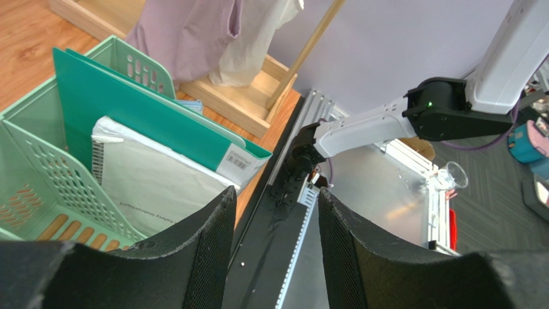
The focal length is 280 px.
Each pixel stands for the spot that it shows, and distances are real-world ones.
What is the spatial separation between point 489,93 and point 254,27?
0.404 metres

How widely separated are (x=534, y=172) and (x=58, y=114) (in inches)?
161.49

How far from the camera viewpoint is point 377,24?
27.03 inches

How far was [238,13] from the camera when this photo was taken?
1.611 ft

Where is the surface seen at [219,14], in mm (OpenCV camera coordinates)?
(-109, -265, 513)

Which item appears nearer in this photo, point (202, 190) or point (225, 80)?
point (202, 190)

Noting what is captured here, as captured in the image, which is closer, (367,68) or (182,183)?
(182,183)

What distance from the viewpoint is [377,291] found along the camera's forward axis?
59mm

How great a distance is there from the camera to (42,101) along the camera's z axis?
30.2 cm

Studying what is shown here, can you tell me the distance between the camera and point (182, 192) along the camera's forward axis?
379mm

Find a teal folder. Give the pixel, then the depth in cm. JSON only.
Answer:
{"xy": [142, 122], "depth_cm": 32.0}

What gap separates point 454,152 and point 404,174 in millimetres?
2138

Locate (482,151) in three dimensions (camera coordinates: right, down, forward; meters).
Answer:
(2.114, -0.057, 2.851)

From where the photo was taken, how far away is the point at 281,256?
1.983ft

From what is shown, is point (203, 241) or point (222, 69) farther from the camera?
point (222, 69)

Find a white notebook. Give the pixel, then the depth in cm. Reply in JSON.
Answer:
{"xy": [154, 180], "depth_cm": 37.1}

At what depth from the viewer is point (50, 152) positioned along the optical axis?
0.918ft

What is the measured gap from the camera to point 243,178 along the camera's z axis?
344 mm

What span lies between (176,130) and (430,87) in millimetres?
378
